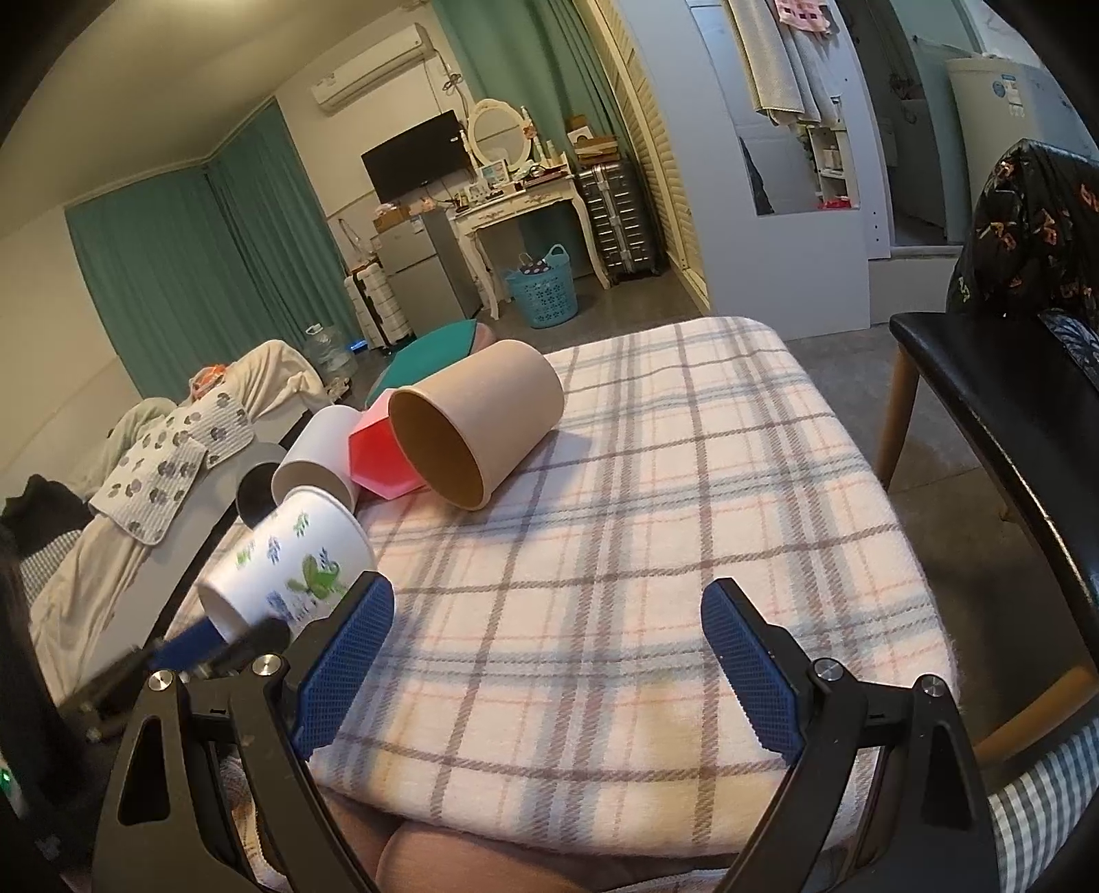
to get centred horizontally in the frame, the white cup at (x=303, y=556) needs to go right.
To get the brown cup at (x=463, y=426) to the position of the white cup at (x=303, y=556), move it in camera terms 7.1 cm left, 6.3 cm down and 4.5 cm back.
